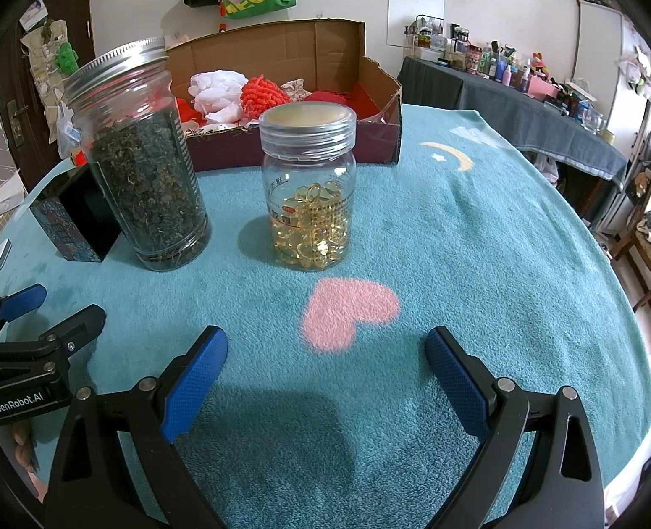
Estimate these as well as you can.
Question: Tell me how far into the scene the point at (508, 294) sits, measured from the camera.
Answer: approximately 12.4 cm

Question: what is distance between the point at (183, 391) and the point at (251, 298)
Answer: approximately 6.5 cm

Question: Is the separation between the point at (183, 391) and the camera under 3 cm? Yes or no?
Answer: no

